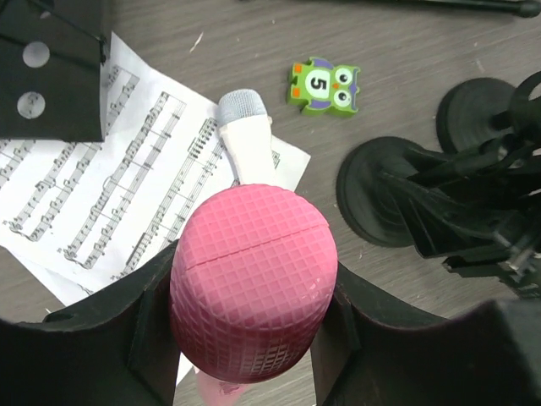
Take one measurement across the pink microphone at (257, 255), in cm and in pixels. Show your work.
Actual size: about 3.9 cm
Endpoints: (182, 233), (335, 278)
Apparent size = sqrt((335 - 182)^2 + (278 - 233)^2) = 159 px
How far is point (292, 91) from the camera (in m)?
0.351
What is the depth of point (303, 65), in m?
0.355
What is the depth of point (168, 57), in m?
0.358
